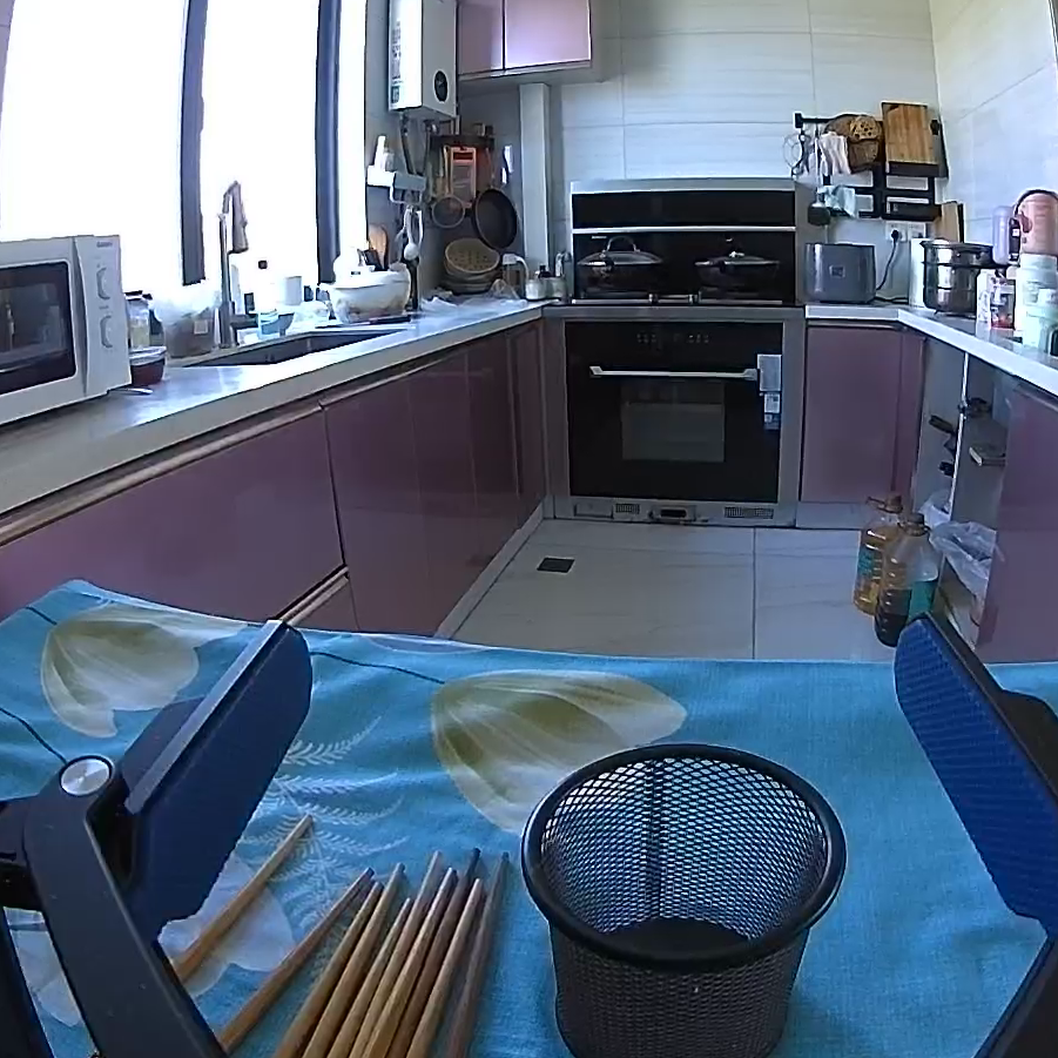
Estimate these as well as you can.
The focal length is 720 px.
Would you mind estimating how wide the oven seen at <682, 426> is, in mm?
816 mm
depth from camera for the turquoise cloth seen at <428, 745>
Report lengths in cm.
34.3 cm
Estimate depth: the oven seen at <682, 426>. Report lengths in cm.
247.9 cm
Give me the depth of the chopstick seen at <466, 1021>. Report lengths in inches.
7.3 in
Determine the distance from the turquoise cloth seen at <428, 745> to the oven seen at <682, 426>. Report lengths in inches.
85.6 in
